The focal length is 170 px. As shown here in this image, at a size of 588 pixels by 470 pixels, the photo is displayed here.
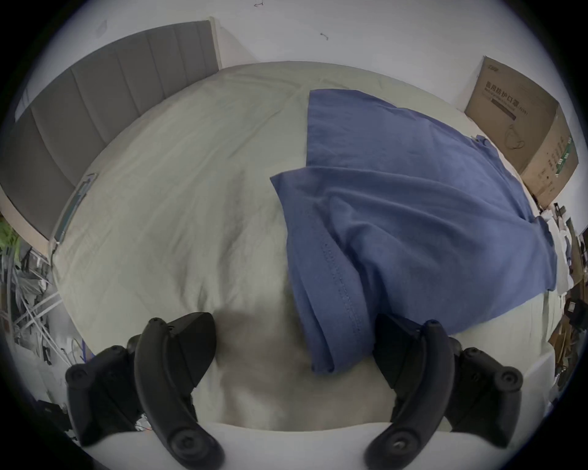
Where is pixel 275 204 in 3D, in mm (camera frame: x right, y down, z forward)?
(-14, -23, 128)

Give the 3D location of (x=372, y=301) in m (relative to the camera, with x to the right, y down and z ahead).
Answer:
(0.045, 0.038, 0.089)

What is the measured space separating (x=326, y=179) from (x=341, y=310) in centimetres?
9.8

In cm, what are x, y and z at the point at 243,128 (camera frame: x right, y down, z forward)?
(-6.4, -13.6, 18.8)

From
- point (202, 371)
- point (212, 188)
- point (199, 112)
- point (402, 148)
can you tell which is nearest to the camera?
point (202, 371)

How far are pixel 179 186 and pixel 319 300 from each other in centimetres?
15.9

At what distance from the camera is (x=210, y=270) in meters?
0.104

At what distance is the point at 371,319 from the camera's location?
8.6 centimetres

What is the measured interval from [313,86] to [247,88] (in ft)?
0.484

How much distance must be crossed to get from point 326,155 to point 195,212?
0.421 ft

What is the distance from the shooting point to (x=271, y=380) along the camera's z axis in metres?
0.074

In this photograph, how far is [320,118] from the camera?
195 mm

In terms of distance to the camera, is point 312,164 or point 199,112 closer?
point 312,164

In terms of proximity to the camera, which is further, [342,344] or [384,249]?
[384,249]

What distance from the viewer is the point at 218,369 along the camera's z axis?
0.075m

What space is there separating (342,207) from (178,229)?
0.126 m

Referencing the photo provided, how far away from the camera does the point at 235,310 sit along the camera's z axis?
3.66 inches

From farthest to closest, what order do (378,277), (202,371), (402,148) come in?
(402,148), (378,277), (202,371)

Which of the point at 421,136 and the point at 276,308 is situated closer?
the point at 276,308

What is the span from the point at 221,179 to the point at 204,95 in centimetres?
37.2

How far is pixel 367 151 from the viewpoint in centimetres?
15.8

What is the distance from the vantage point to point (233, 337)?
8.5cm

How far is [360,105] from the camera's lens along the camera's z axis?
0.222 metres
